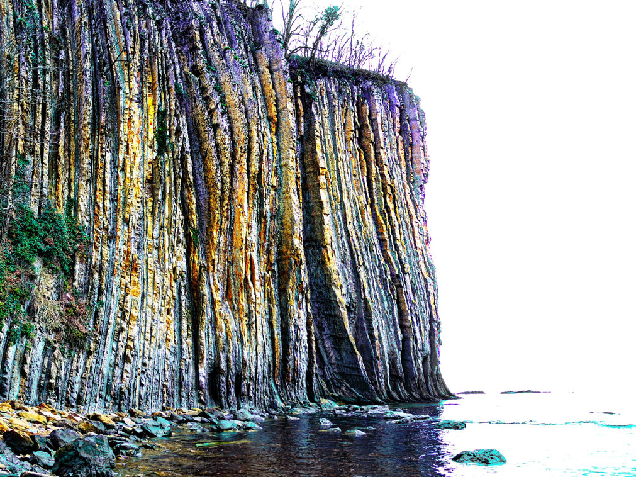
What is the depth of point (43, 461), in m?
6.629
